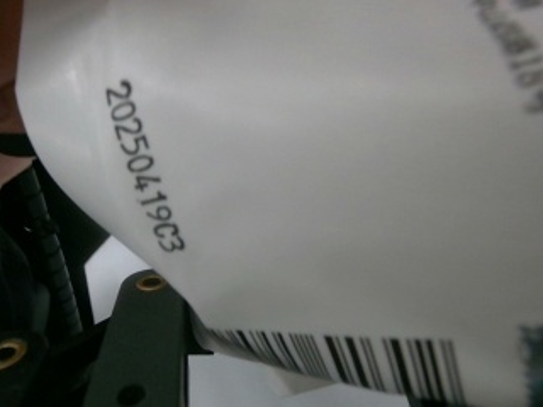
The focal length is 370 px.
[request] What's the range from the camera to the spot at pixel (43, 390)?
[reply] 6.4 centimetres.
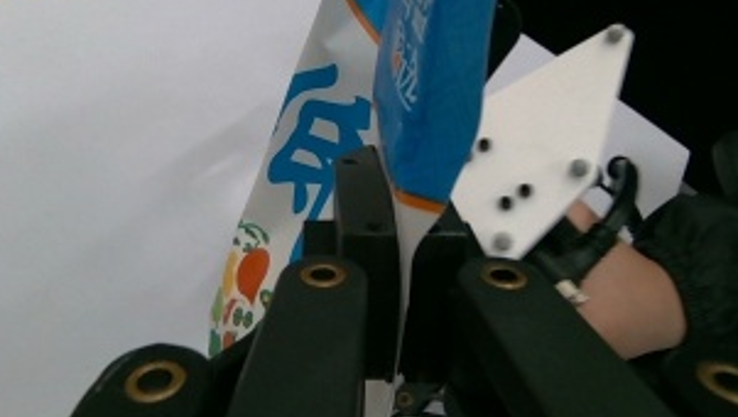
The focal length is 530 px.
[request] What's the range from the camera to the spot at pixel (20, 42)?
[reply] 34.2 centimetres.
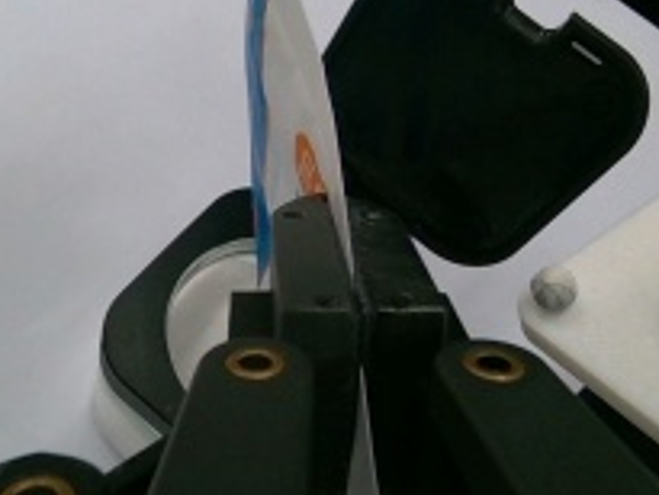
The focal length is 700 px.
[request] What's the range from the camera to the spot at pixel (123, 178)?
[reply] 28.2 centimetres.
